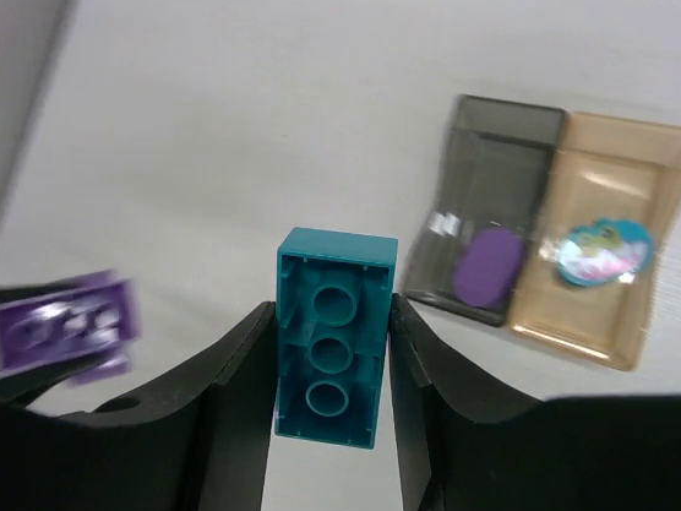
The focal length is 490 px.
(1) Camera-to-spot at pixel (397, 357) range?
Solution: Depth: 108 millimeters.
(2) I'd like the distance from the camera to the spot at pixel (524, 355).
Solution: Roughly 376 millimeters from the viewpoint.
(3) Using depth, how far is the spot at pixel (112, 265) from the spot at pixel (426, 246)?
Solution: Straight line: 366 millimeters.
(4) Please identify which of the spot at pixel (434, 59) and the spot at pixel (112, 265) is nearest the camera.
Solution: The spot at pixel (434, 59), I think.
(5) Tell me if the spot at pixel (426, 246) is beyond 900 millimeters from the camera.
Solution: no
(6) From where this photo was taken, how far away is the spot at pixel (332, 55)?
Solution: The spot at pixel (332, 55) sits about 474 millimeters away.
